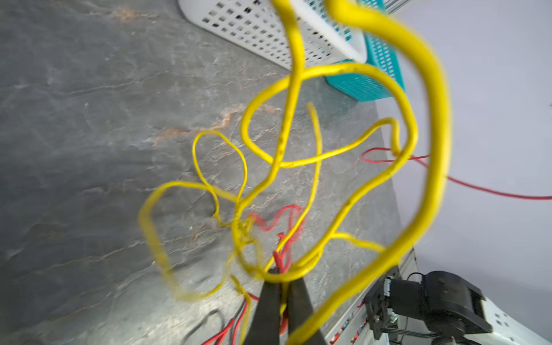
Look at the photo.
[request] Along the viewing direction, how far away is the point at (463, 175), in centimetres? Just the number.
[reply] 57.1
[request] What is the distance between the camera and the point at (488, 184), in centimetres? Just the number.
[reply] 53.7
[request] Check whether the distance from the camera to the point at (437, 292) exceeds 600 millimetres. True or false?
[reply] false
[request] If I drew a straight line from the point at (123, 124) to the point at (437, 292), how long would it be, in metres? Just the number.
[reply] 0.490
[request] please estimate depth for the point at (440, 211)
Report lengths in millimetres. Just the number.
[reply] 606
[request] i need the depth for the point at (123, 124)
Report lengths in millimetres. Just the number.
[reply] 149
